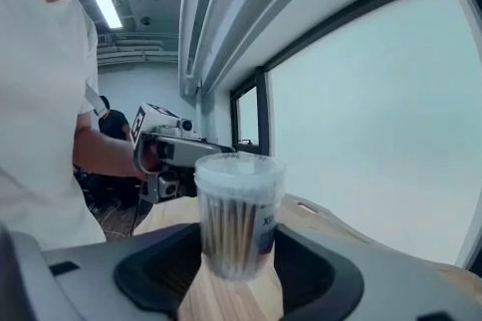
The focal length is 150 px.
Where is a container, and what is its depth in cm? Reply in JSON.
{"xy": [237, 210], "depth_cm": 7.1}
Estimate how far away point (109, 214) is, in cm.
165.6
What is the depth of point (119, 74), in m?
2.18
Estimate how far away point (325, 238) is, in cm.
6.5
